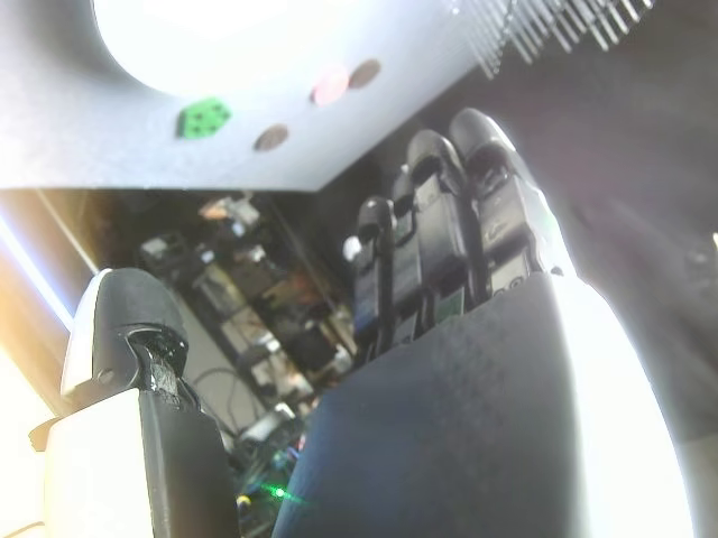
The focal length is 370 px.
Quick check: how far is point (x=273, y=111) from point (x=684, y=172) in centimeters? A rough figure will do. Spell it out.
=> seventy-five centimetres
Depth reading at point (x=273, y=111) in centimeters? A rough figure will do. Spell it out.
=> forty-four centimetres
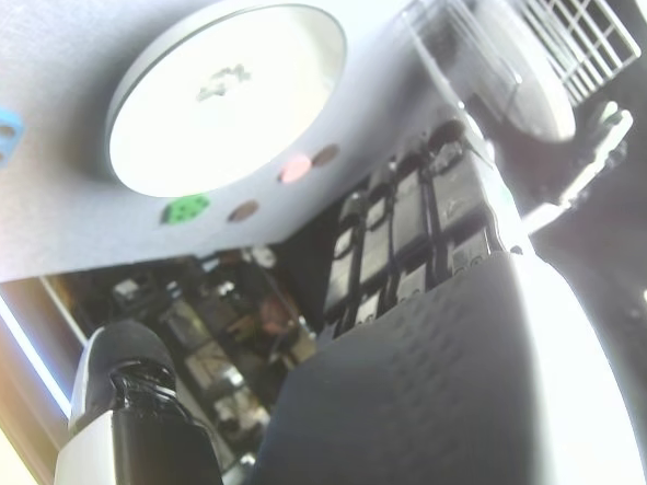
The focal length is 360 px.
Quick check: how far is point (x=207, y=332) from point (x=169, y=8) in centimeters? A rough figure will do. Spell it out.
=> two hundred eighty-two centimetres
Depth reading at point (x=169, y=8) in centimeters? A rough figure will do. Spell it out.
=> twenty-one centimetres
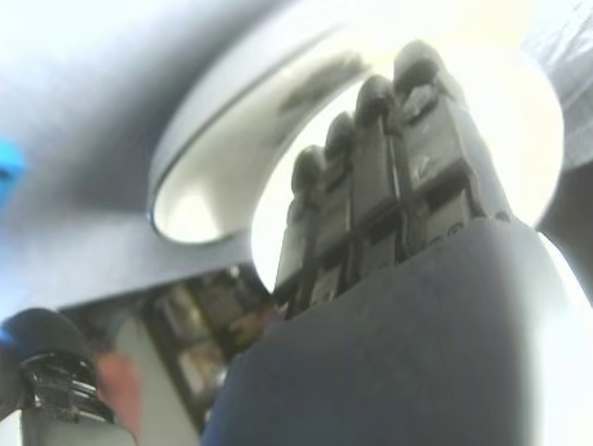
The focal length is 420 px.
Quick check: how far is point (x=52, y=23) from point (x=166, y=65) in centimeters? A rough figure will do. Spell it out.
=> four centimetres
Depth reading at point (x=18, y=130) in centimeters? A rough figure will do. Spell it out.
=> fifteen centimetres
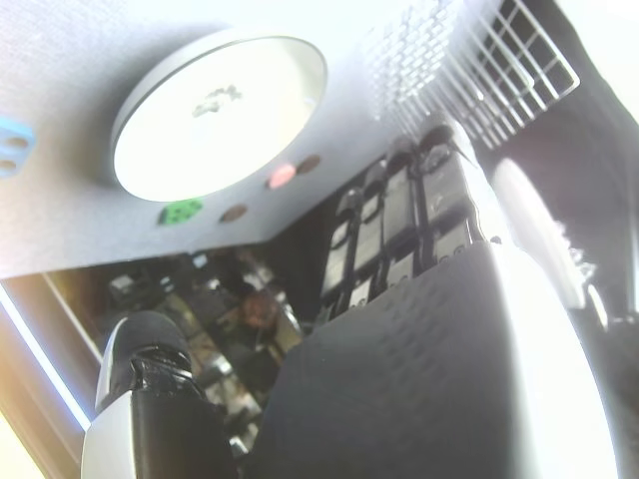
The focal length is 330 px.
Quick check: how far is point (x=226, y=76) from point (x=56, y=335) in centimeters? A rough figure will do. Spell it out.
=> fifty-one centimetres
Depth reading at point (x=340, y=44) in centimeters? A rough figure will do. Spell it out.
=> thirty-two centimetres
